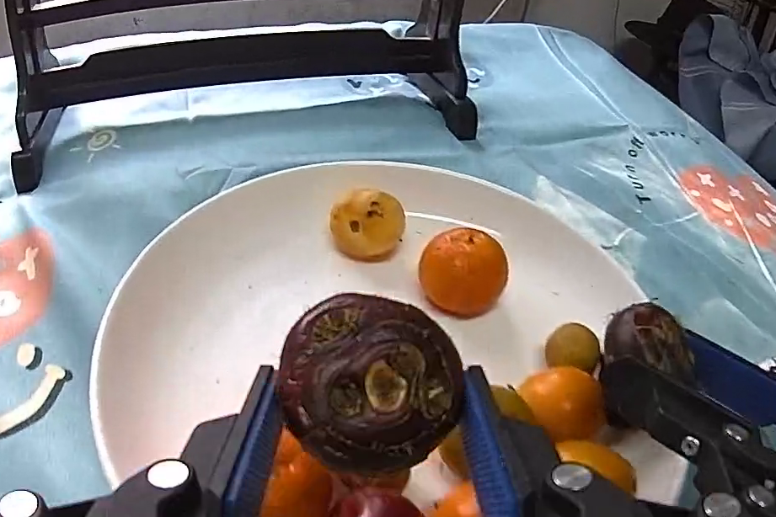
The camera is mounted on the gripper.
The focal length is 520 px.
Suppose another picture is butted against this photo's left edge. Is the white plate located at x=167, y=335 nearer that shared border than the opposite edge?
yes

Should the photographer's focus distance for the dark brown round fruit located at x=371, y=386 be set nearer or farther compared with that for the spotted yellow fruit located at x=366, y=226?
nearer

Laying a cloth over one half of the frame, left or right, which half leaves the part of the white plate located at x=167, y=335 uncovered?
right

